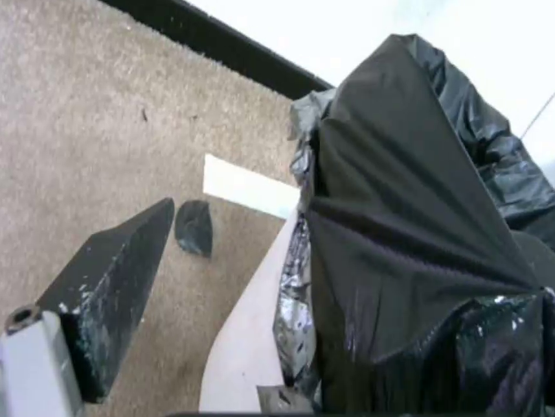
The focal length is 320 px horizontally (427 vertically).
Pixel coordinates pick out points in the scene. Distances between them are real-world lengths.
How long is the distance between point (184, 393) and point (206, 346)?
42 millimetres

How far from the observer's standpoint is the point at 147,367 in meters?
0.308

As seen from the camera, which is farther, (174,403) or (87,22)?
(87,22)

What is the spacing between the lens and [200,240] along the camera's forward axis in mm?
388

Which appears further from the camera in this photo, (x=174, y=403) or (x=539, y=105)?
(x=539, y=105)

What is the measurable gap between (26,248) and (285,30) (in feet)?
1.359

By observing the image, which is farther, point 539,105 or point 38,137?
point 539,105

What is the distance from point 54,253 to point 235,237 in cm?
19.6

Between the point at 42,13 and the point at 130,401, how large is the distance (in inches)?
15.33

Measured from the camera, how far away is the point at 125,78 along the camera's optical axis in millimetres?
435

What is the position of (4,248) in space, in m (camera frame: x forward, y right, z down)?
(0.296, -0.259, 0.029)

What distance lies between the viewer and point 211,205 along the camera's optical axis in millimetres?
417

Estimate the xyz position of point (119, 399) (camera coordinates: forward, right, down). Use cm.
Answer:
(28.9, -14.6, 13.3)

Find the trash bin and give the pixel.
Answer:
[247,338]

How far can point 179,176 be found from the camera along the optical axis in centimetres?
41.3

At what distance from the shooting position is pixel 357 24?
50.8 centimetres

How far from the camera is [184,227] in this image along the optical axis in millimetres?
384

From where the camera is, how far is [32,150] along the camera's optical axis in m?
0.341
